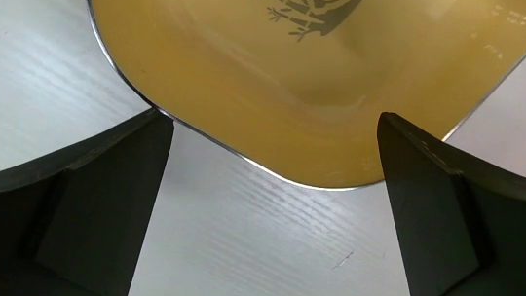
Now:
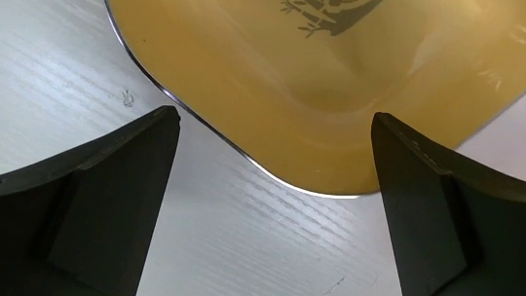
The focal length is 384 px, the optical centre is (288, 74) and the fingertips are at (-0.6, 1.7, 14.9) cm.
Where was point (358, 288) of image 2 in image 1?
[367, 262]
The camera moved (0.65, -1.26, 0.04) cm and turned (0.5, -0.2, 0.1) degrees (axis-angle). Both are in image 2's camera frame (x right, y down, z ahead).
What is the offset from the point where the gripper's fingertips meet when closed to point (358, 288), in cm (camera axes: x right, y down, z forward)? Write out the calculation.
In image 1: (367, 262)
Lens distortion: small
With the camera's turn undone = (367, 262) rotated by (-0.5, 0.2, -0.1) degrees = (369, 266)
Shift in y = 266 − 288 = -22 px
Pixels from centre = 266 − 74 = 192 px
Depth = (focal length × move down − pixels from centre × move ahead) ÷ shift = (384 × (-1.26) − 192 × 0.04) ÷ (-22) = (-483.84 − 7.68) ÷ (-22) = -491.52 ÷ (-22) = 22.3 cm
Right of the camera ≈ 4.2 cm
Down from the camera ≈ 12.5 cm
Offset = (right, down, depth) − fingertips = (4.2, 12.5, 22.3) − (-0.6, 1.7, 14.9) = (4.8, 10.8, 7.4) cm
Between the fingers? no
